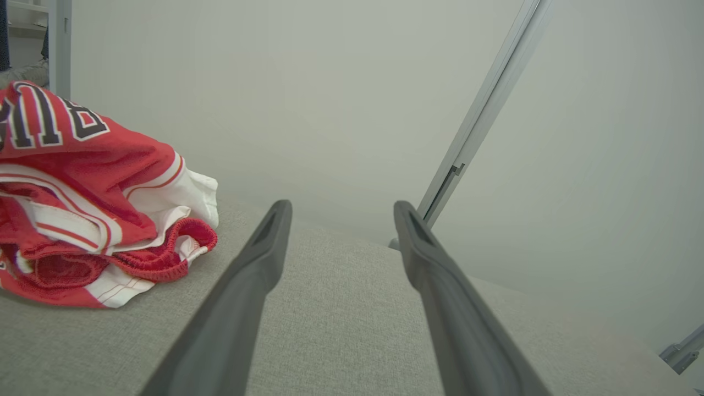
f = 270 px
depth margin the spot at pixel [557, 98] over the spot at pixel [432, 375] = 0.35 m.
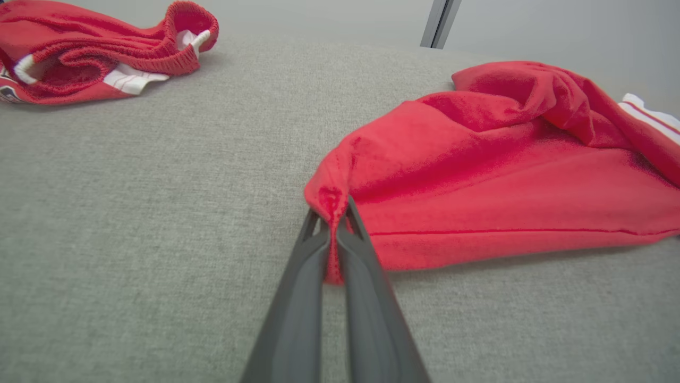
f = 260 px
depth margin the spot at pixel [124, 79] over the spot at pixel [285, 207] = 0.05 m.
